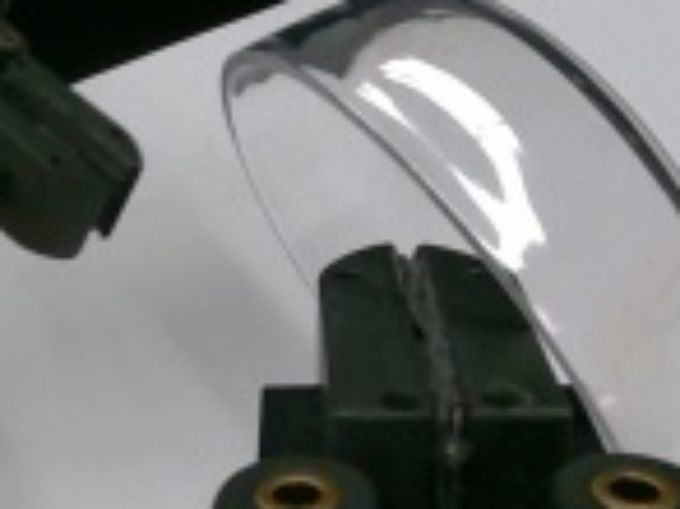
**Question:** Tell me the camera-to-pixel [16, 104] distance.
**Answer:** Its depth is about 8.6 in.

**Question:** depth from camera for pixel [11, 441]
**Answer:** It's about 12.5 in away.

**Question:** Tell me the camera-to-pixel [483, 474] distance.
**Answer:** Approximately 3.1 in.

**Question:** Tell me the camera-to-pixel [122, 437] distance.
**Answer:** 12.3 in.

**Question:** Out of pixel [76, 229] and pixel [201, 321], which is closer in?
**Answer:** That's pixel [76, 229].

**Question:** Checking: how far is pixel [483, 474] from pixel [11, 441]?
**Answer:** approx 10.6 in

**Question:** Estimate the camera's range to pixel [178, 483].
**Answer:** Its depth is about 11.5 in.

